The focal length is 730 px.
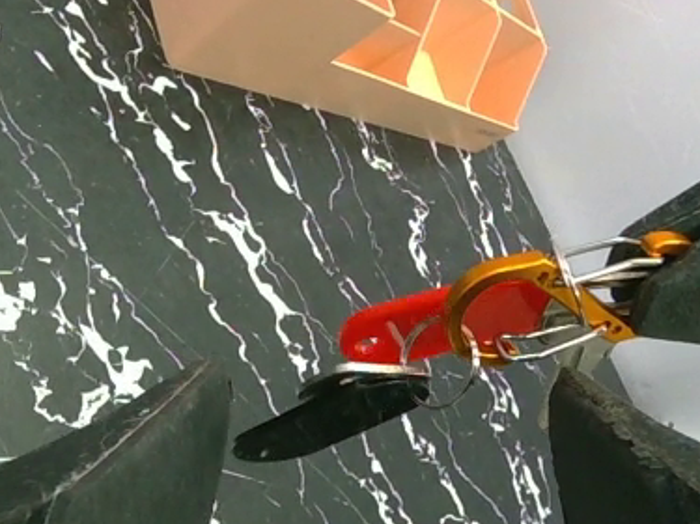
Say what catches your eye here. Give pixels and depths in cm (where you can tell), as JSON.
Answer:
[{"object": "red-headed key", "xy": [404, 329], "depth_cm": 13.3}, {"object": "black-headed key", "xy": [318, 420], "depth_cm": 13.7}, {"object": "keyring", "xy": [504, 289]}]

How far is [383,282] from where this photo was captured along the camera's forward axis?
0.45 metres

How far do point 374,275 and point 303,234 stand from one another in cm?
5.9

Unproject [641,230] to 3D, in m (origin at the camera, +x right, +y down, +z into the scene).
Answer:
(0.055, -0.006, 0.135)

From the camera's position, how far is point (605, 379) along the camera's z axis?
68.5 cm

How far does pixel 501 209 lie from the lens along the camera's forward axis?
2.053 ft

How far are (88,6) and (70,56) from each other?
0.116 feet

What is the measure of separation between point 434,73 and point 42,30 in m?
0.31

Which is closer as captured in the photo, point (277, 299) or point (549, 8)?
point (277, 299)

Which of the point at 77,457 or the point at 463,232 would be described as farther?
the point at 463,232

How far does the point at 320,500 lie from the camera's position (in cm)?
33.8

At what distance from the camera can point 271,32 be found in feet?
1.23

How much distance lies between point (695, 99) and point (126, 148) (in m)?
0.51

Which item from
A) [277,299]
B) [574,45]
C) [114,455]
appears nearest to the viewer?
[114,455]

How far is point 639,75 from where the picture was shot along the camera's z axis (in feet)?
2.15

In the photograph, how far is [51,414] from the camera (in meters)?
0.26

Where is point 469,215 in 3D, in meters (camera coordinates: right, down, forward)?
(0.095, -0.036, 0.575)

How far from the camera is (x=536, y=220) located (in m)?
0.68
